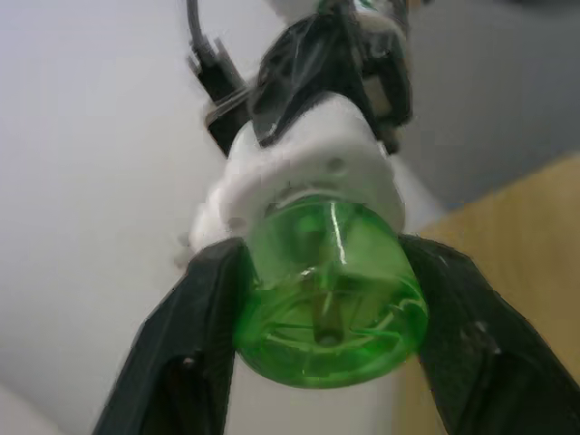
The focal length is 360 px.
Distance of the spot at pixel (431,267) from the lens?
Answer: 7.7 cm
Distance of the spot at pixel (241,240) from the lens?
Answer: 8.9 cm
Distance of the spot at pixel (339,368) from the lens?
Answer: 8.1 cm
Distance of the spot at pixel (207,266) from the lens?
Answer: 7.9 cm
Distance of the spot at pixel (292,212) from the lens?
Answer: 8.6 cm
